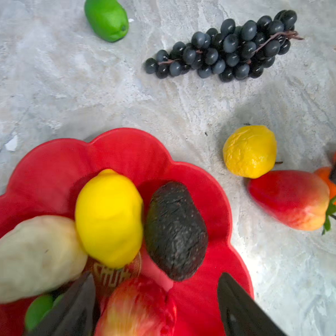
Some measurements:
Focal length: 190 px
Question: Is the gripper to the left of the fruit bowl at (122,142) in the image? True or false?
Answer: False

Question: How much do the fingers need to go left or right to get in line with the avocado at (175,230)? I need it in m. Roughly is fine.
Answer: Right 0.02 metres

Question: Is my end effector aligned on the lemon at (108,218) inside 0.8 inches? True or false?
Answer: False

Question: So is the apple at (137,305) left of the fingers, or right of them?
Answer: Left

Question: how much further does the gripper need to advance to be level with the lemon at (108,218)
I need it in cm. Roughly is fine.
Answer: 7 centimetres

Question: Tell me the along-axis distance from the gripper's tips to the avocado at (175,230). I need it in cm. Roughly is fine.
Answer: 6 centimetres

